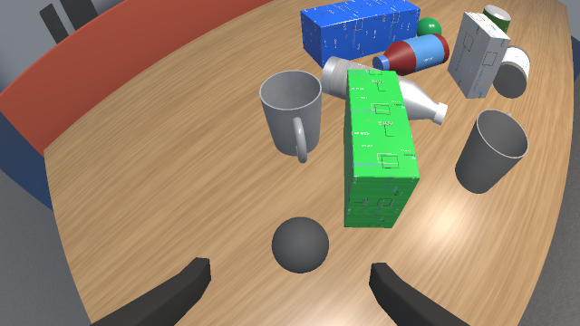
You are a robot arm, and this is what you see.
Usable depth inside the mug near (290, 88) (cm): 8.2
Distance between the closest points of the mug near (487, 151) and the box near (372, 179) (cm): 9.1
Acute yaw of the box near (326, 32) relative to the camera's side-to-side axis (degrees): 23
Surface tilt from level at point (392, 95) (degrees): 0
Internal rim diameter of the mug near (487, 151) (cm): 7.0
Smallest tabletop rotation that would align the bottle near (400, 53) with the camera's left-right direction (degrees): 24
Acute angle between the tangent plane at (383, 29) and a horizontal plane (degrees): 90
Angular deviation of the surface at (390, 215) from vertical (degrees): 0
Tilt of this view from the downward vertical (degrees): 35
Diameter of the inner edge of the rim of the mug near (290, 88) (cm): 6.8
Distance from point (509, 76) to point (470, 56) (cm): 9.5
